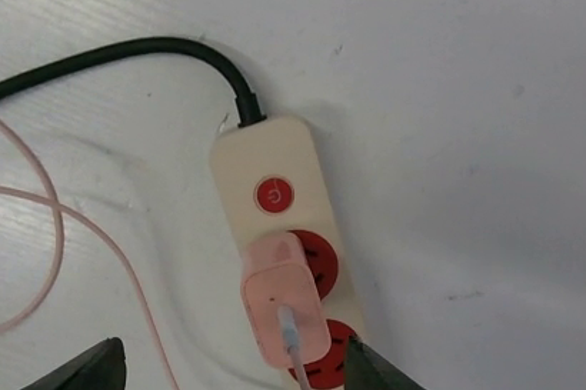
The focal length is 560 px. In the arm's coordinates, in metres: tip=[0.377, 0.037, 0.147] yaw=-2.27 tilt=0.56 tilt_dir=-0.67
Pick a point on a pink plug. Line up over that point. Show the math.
Pink plug: pixel (276, 273)
Spot straight below the gripper: (241, 279)
Gap right in the image ≈ 0.013 m
Gap up in the image ≈ 0.003 m
Image right, in the arm's axes = (cos(yaw), sin(yaw)) = (cos(-2.27), sin(-2.27)) = (-0.644, -0.765)
Image up, in the arm's axes = (-sin(yaw), cos(yaw)) = (0.765, -0.644)
Move = gap right × image right + gap up × image up = 0.013 × (-0.644, -0.765) + 0.003 × (0.765, -0.644) = (-0.006, -0.012) m
Target = tip + move = (0.377, 0.037) + (-0.006, -0.012) = (0.371, 0.025) m
Distance to move = √((-0.006)² + (-0.012)²) = 0.013 m
Lined up before moving (within 0.02 m)? 0.013 < 0.02, so yes
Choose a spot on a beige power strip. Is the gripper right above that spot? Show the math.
Beige power strip: pixel (266, 170)
Spot straight below the gripper: (241, 279)
Gap right in the image ≈ 0.009 m
Gap up in the image ≈ 0.035 m
Image right, in the arm's axes = (cos(yaw), sin(yaw)) = (cos(-2.27), sin(-2.27)) = (-0.644, -0.765)
Image up, in the arm's axes = (-sin(yaw), cos(yaw)) = (0.765, -0.644)
Move = gap right × image right + gap up × image up = 0.009 × (-0.644, -0.765) + 0.035 × (0.765, -0.644) = (0.021, -0.029) m
Target = tip + move = (0.377, 0.037) + (0.021, -0.029) = (0.398, 0.008) m
Distance to move = √(0.021² + (-0.029)²) = 0.036 m
Lined up (within 0.02 m)? 0.036 ≥ 0.02, so no
